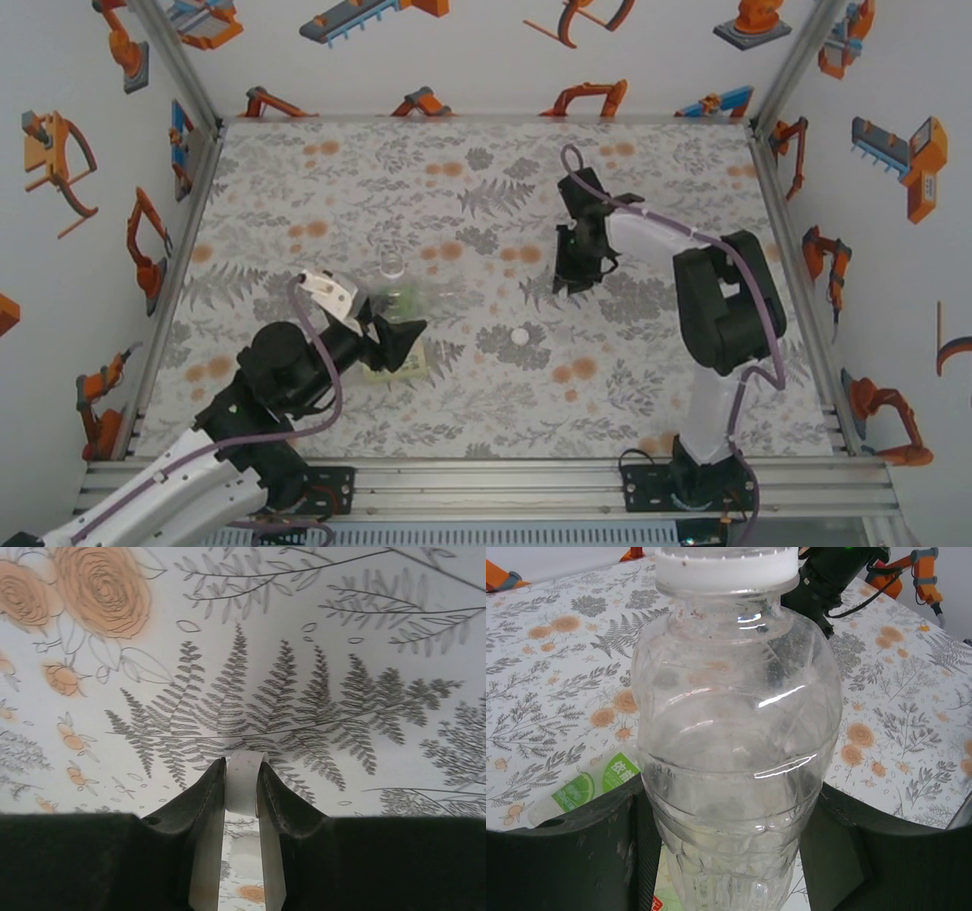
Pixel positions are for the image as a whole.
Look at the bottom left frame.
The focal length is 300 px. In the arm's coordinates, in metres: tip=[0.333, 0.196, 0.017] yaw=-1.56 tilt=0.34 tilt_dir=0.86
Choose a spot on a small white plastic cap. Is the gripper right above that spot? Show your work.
Small white plastic cap: pixel (245, 773)
Going straight down, the gripper lands at: (240, 766)
Gap right in the picture ≈ 0.005 m
Gap up in the picture ≈ 0.010 m (measured in the arm's xy plane; from this camera angle, the point appears below the landing spot)
Picture right, in the arm's axes = (cos(yaw), sin(yaw)) = (cos(-1.56), sin(-1.56)) = (0.011, -1.000)
Picture up, in the arm's axes = (-sin(yaw), cos(yaw)) = (1.000, 0.011)
Move = gap right × picture right + gap up × picture up = 0.005 × (0.011, -1.000) + 0.010 × (1.000, 0.011) = (0.010, -0.005) m
Goal = tip + move = (0.333, 0.196) + (0.010, -0.005) = (0.343, 0.191) m
Length of the move = √(0.010² + (-0.005)²) = 0.011 m
Lined up (within 0.02 m)? 0.011 < 0.02, so yes
